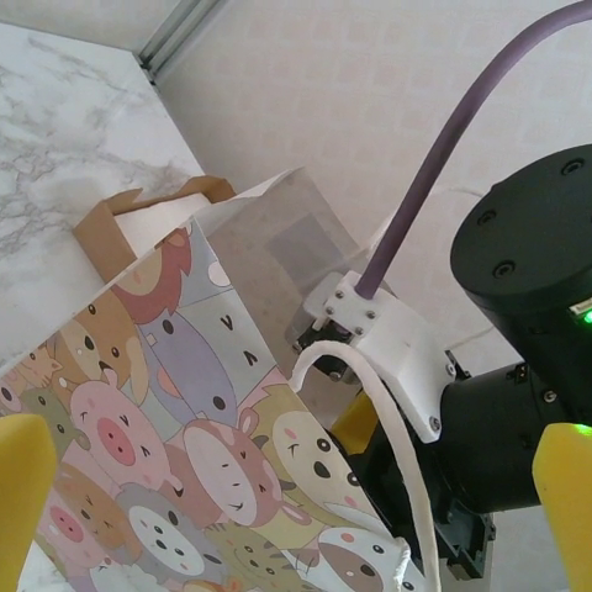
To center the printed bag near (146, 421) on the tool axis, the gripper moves 2.7 inches to the left and 3.4 inches down.
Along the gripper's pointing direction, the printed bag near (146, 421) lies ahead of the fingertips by 3.7 inches.
